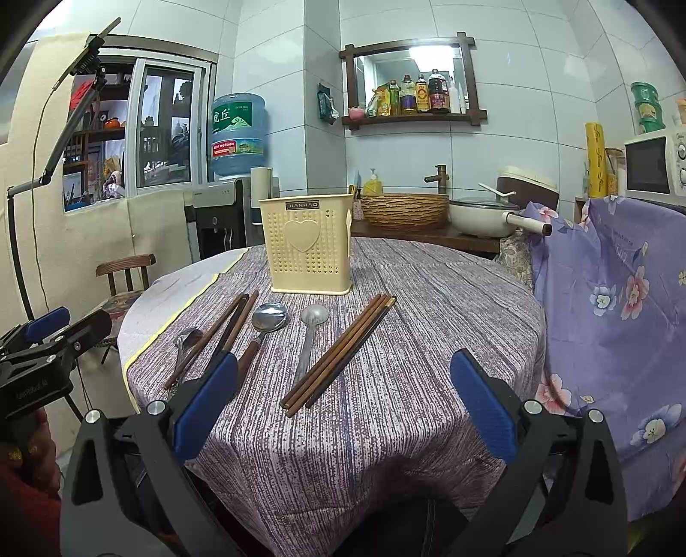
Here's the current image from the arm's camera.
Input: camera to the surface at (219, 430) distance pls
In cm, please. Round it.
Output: 16
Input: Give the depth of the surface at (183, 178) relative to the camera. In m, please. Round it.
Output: 1.06
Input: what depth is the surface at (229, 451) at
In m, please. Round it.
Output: 0.15
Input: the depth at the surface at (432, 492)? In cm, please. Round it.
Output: 19
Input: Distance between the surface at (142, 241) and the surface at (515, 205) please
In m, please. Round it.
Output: 1.48
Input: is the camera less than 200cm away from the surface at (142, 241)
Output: yes
